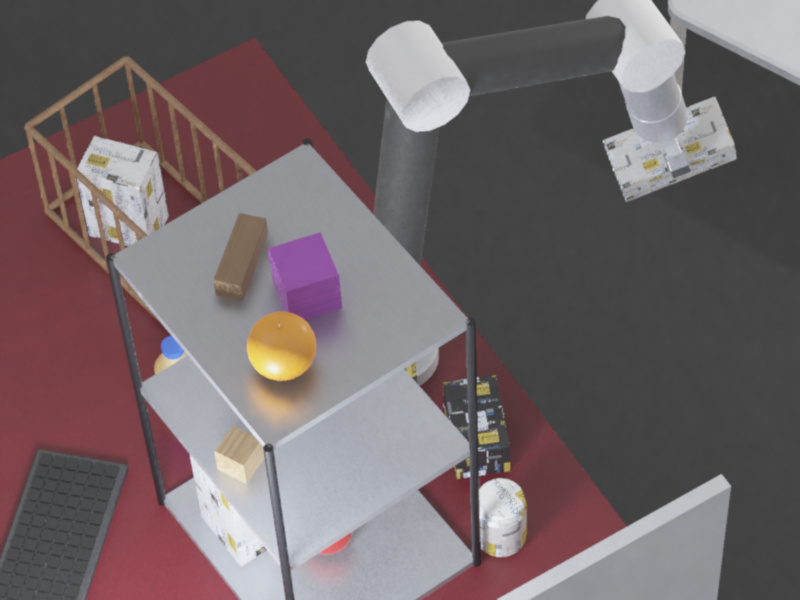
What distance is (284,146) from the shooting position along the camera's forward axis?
4.07 m

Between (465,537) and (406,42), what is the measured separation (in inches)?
28.44

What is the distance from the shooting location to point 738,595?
4.53 meters

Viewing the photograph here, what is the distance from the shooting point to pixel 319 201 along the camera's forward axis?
10.800 ft

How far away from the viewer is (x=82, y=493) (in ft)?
12.21

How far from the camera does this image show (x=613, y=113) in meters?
5.12

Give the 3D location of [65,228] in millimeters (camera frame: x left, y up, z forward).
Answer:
(489, 104, 3984)

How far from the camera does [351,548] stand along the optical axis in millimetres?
3663

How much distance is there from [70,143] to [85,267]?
7.12 inches

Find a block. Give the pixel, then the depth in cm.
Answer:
[239, 454], 337.2 cm

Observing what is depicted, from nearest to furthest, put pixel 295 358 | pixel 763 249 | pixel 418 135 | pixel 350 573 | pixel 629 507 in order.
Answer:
pixel 295 358 → pixel 418 135 → pixel 350 573 → pixel 629 507 → pixel 763 249

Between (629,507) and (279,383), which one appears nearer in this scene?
(279,383)

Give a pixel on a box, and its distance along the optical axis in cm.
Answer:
(648, 159), 373.5 cm

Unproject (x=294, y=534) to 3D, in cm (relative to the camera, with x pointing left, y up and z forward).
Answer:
(13.0, -28.8, 335.4)

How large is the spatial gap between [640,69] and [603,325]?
1.41 m

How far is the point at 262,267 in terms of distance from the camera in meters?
3.24

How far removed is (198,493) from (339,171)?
628 millimetres

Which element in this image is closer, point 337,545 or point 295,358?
point 295,358

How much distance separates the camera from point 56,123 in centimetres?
515.7
